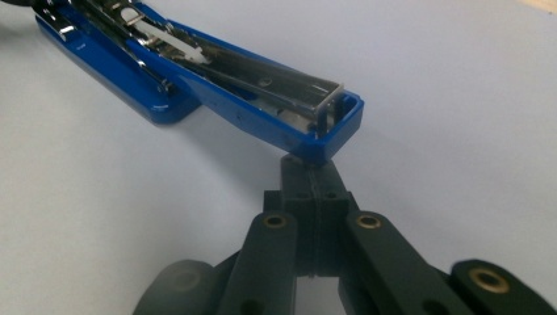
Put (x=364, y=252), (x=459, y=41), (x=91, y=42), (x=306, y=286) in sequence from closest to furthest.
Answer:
(x=364, y=252), (x=306, y=286), (x=91, y=42), (x=459, y=41)

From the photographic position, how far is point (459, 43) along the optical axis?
0.184 m

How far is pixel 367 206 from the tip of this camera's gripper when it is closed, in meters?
0.036

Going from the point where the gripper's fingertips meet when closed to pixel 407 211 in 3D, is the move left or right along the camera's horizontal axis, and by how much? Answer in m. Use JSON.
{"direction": "right", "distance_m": 0.048}

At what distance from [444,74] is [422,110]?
0.036 m

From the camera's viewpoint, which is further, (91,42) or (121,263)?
(91,42)

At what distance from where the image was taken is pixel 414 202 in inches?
4.98

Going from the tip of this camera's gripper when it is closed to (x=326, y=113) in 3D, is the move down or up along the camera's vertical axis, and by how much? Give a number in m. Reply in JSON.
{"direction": "up", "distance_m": 0.019}

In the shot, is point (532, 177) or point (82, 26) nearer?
point (532, 177)

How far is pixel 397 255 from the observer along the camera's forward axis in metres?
0.058

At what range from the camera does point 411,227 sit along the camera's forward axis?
0.120 m

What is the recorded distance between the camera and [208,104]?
0.401 ft

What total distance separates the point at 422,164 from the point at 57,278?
0.162m

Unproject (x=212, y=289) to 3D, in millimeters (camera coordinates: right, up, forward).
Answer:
(-12, -25, 53)

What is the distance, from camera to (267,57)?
174 mm

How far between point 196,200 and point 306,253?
2.58 inches

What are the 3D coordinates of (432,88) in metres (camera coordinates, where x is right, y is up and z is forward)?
(0.089, 0.039, 0.163)

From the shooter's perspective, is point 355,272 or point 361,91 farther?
point 361,91

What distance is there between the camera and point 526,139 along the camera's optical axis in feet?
0.476

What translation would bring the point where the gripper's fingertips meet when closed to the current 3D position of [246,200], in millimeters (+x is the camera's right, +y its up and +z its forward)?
(-23, -12, 13)

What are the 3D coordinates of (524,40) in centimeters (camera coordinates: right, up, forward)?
(16.2, 7.7, 18.7)

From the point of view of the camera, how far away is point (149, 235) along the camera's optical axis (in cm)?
11.7

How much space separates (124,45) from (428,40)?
183 millimetres

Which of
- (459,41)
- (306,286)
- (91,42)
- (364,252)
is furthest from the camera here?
(459,41)

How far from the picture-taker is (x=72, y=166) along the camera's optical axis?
5.22 inches

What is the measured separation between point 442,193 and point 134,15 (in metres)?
0.170
